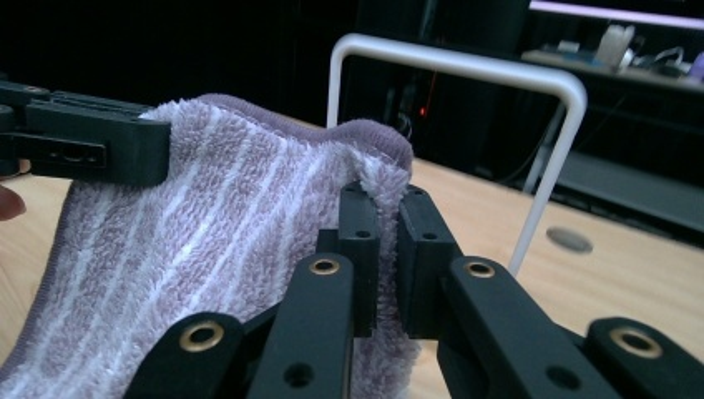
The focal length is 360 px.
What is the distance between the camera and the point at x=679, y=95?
33.1in.
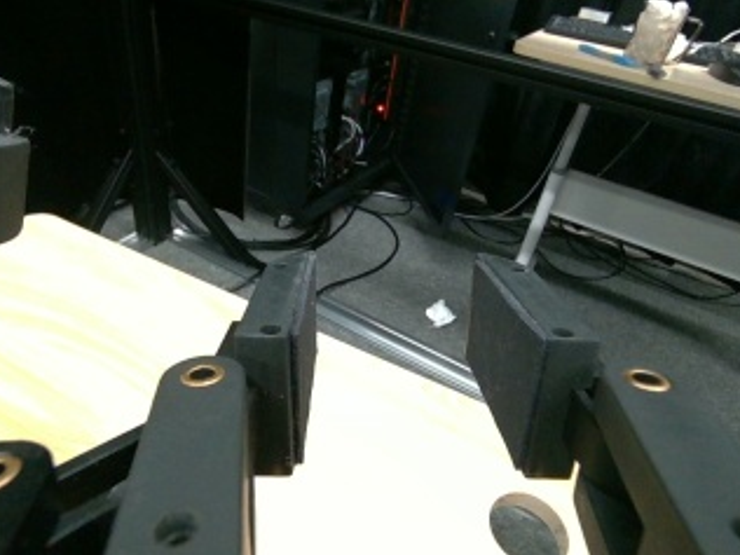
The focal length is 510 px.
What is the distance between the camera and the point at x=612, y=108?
32.7in.
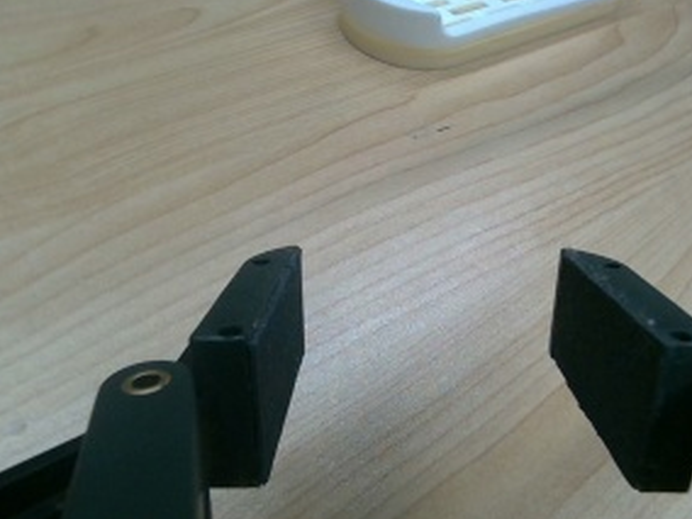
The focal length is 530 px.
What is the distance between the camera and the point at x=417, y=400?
5.3in.
